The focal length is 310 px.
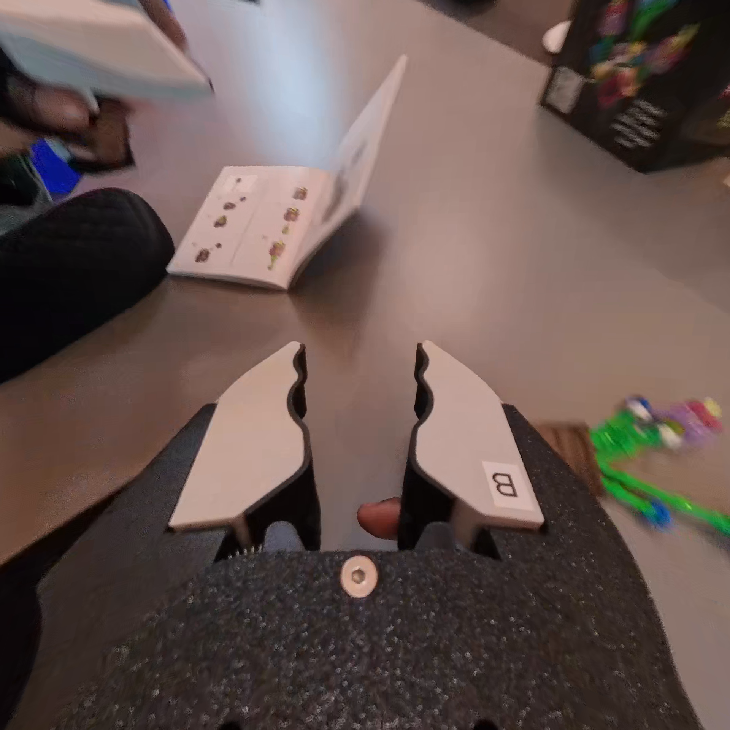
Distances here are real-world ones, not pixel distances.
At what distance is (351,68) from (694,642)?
0.49 m

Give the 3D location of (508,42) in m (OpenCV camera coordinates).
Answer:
(0.142, -0.319, 0.303)

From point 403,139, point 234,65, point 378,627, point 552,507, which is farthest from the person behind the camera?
point 234,65

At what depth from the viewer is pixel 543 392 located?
0.18m

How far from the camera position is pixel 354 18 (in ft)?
1.15

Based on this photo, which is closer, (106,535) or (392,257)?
(106,535)

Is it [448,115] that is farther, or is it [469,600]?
[448,115]

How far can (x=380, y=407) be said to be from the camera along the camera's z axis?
18.6cm

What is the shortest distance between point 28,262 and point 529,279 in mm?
369

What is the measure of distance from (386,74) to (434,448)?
1.266ft

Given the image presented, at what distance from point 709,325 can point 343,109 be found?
0.34 m

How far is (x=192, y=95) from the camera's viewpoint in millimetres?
107

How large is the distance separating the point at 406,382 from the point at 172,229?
237mm

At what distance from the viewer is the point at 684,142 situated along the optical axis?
0.678ft

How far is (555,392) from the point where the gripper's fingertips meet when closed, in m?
0.12

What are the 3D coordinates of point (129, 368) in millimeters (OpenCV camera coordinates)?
(-164, 3, 214)

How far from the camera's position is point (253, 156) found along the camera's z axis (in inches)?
11.17

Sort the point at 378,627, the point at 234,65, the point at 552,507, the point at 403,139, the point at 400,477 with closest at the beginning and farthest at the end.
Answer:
1. the point at 378,627
2. the point at 552,507
3. the point at 400,477
4. the point at 403,139
5. the point at 234,65

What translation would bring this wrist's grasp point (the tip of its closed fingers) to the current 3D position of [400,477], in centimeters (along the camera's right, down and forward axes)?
(2.1, 7.1, 2.6)

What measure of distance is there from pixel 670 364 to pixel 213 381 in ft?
0.91

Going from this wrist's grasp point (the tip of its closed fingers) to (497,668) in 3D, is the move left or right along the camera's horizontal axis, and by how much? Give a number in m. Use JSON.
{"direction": "right", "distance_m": 0.019}

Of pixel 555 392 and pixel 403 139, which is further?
pixel 403 139

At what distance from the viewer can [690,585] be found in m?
0.14

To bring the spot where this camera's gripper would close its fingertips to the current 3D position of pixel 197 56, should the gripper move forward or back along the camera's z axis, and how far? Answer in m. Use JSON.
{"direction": "forward", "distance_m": 0.213}

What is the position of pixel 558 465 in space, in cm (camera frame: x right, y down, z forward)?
(4.7, 2.4, 7.4)

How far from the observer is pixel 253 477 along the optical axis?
2.76 inches

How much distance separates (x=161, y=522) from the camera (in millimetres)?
61
